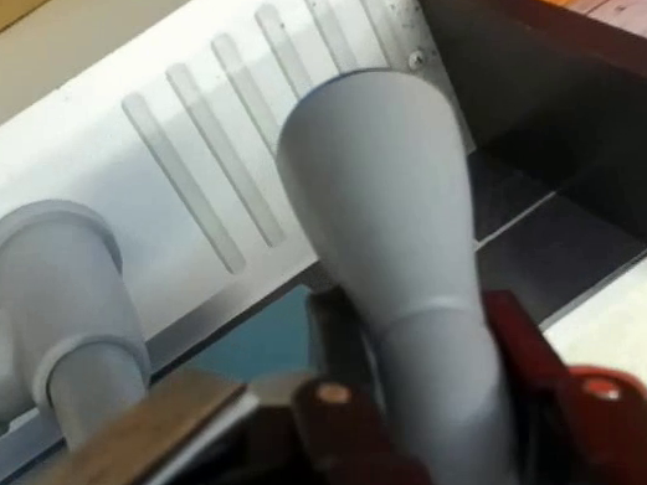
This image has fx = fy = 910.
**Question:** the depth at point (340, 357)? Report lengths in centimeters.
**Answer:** approximately 14.6 centimeters

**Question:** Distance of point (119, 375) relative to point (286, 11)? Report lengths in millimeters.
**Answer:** approximately 137 millimeters

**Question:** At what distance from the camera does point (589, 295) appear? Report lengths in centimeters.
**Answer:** approximately 28.2 centimeters

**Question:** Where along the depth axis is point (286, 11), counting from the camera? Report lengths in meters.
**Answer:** approximately 0.308 meters

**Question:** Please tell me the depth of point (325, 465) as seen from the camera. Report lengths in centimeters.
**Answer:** approximately 10.8 centimeters

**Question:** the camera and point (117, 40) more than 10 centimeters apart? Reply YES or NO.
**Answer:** YES

